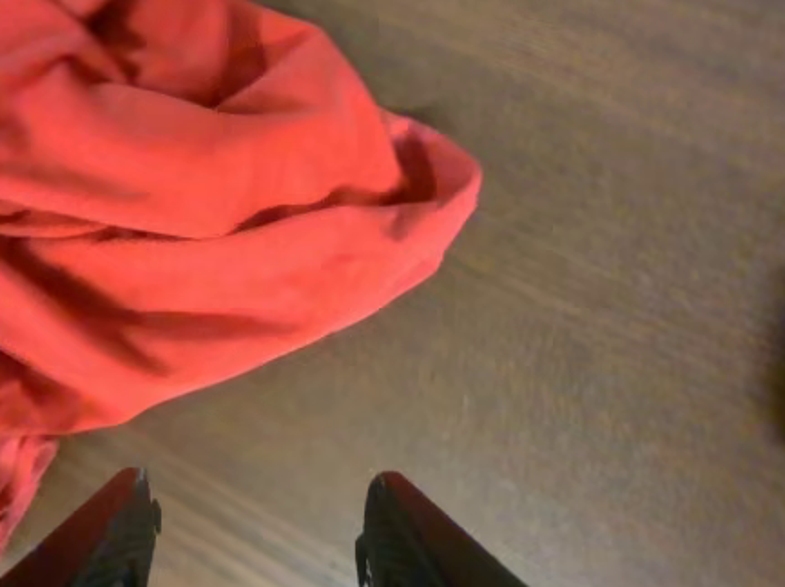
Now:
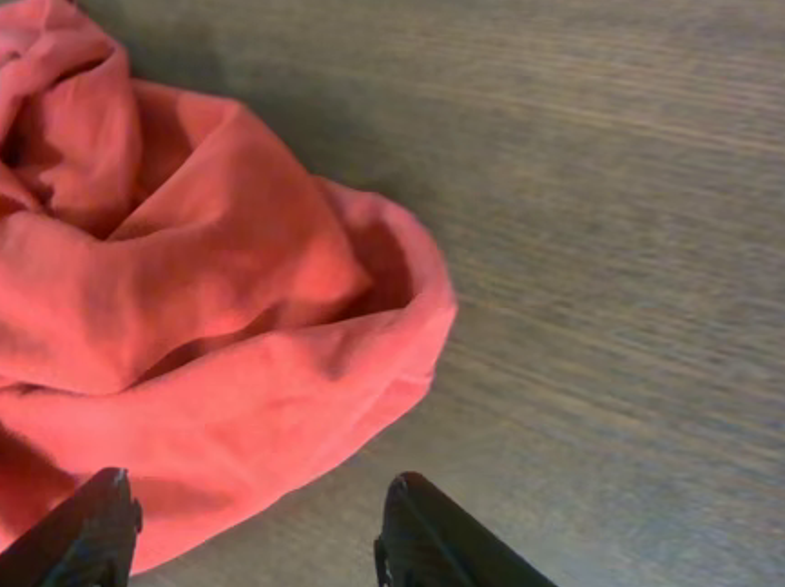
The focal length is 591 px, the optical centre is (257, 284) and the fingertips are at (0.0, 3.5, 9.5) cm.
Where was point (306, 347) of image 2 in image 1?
[372, 218]
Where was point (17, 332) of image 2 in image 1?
[110, 185]
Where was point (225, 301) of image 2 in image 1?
[304, 180]
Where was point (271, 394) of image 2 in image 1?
[340, 250]
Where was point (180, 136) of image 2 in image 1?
[259, 46]
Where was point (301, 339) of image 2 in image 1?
[368, 212]
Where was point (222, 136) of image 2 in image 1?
[305, 51]
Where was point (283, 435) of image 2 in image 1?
[348, 281]
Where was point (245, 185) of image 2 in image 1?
[324, 92]
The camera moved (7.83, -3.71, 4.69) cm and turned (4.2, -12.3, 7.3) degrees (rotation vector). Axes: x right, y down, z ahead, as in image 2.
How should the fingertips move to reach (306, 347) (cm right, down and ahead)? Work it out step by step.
Match in image 1: (372, 218)
Lens distortion: small
With the camera's turn undone = (372, 218) rotated by (-4.2, 12.3, -7.3) degrees = (503, 235)
Parallax in x = 503 - 306 = 197 px
Pixels from centre = 503 - 257 = 246 px
Depth = (focal length * move right - pixels from centre * move ahead) / parallax = (591 * 7.83 - 246 * 4.69) / 197 = (4627.53 - 1153.74) / 197 = 3473.79 / 197 = 17.6 cm
Right of the camera = (x - centre x) * depth / focal length = (306 - 257) * 17.6 / 591 = 1.5 cm
Down from the camera = (y - centre y) * depth / focal length = (347 - 284) * 17.6 / 591 = 1.9 cm
From the fingertips = (right, down, depth) - fingertips = (1.5, 1.9, 17.6) - (0.0, 3.5, 9.5) = (1.5, -1.6, 8.1) cm
Between the fingers? no
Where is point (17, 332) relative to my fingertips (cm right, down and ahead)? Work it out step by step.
Match in image 1: (110, 185)
Lens distortion: small
With the camera's turn undone = (110, 185) rotated by (-4.2, 12.3, -7.3) degrees = (232, 242)
Parallax in x = 232 - 17 = 215 px
Pixels from centre = 232 - 257 = -25 px
Depth = (focal length * move right - pixels from centre * move ahead) / parallax = (591 * 7.83 - (-25) * 4.69) / 215 = (4627.53 - (-117.25)) / 215 = 4744.78 / 215 = 22.1 cm
Right of the camera = (x - centre x) * depth / focal length = (17 - 257) * 22.1 / 591 = -9.0 cm
Down from the camera = (y - centre y) * depth / focal length = (332 - 284) * 22.1 / 591 = 1.8 cm
From the fingertips = (right, down, depth) - fingertips = (-9.0, 1.8, 22.1) - (0.0, 3.5, 9.5) = (-9.0, -1.7, 12.6) cm
Between the fingers? no
